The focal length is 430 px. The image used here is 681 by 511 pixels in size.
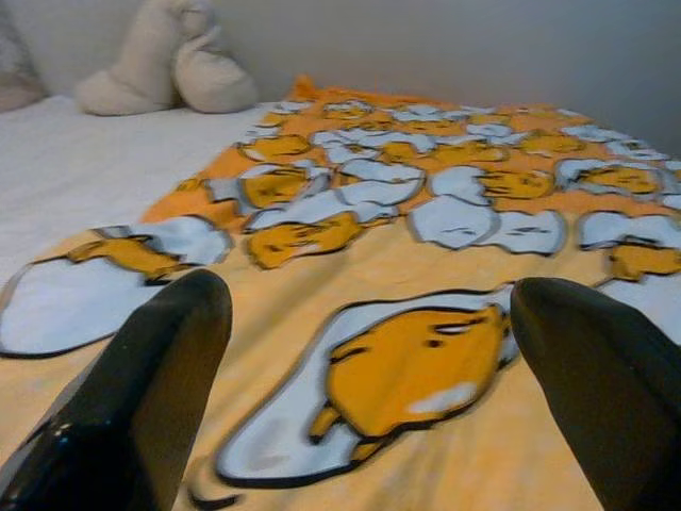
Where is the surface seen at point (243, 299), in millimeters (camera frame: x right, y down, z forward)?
(-81, 39, 362)

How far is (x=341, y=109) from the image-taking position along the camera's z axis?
3.516ft

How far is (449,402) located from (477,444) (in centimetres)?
2.9

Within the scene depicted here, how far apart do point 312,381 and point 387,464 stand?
7.1cm

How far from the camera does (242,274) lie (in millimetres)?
400

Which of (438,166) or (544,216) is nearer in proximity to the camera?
(544,216)

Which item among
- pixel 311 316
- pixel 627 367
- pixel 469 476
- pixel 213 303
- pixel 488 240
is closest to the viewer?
pixel 627 367

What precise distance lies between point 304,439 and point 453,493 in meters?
0.086

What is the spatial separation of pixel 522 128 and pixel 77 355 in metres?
0.900

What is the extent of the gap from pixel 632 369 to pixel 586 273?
1.262 feet

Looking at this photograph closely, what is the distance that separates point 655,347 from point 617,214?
0.527m

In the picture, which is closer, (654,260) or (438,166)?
(654,260)

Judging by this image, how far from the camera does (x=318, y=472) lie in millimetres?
233

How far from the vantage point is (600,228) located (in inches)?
18.85

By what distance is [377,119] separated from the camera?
3.221 ft

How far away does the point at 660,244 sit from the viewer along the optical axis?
444mm

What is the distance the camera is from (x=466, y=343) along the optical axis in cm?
31.3

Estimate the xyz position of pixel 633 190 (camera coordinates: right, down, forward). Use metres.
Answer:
(0.399, -0.085, 0.583)

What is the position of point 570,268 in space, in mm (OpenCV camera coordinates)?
(219, 15, 408)

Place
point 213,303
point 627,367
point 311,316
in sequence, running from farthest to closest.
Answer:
point 311,316, point 213,303, point 627,367

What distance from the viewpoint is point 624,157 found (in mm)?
729

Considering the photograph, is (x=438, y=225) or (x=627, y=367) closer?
(x=627, y=367)

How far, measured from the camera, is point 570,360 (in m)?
0.082
